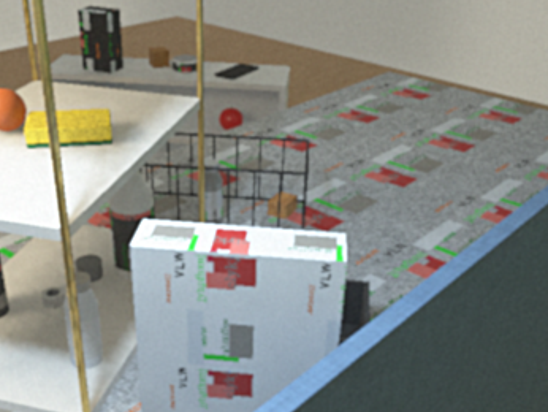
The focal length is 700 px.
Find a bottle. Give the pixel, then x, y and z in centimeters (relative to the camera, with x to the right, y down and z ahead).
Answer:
[213,194], at (-11.1, -2.1, 127.5)

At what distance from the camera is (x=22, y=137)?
0.934 m

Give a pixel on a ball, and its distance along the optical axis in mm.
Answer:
(3,110), 915 mm

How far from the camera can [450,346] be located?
75.3cm

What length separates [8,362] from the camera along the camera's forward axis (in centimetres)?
91.9

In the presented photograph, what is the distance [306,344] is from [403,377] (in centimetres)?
9.8

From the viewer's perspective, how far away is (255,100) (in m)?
2.255

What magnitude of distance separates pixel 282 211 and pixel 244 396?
25.61 inches

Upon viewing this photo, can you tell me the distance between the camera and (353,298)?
102.8 centimetres

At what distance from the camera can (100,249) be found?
1.188m

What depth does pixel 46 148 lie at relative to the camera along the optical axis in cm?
90.4

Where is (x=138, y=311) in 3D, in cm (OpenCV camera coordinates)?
(-13.2, 10.3, 67.7)

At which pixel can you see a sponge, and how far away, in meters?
[70, 129], 0.899 meters

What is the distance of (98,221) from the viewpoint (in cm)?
131.0

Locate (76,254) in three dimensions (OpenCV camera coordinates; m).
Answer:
(-0.332, 0.082, 1.171)
